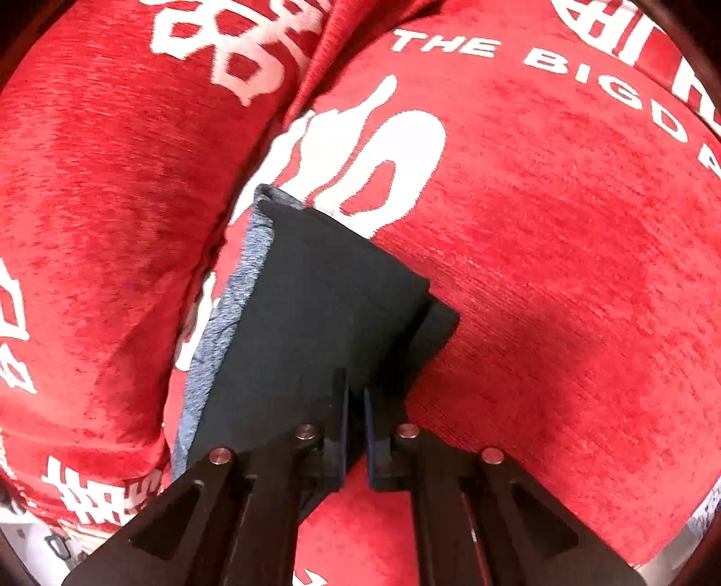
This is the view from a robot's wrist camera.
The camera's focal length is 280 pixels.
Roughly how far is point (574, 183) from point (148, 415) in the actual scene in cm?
51.2 cm
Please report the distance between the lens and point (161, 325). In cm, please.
25.3 cm
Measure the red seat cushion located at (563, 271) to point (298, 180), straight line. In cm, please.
18.3 cm
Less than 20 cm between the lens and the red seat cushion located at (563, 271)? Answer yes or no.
yes
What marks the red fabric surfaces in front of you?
White lettering and characters
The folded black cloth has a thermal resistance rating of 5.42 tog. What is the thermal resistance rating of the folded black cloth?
5.42 tog
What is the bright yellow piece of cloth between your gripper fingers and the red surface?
The cloth there is not yellow; it is black with a grey edge.
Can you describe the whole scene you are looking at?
Your dark gripper fingers reach in from the bottom of the view toward a folded black cloth with a mottled grey edge. The cloth rests on plush red fabric printed with white lettering, and another red, cushion-like item with white markings is on the left.
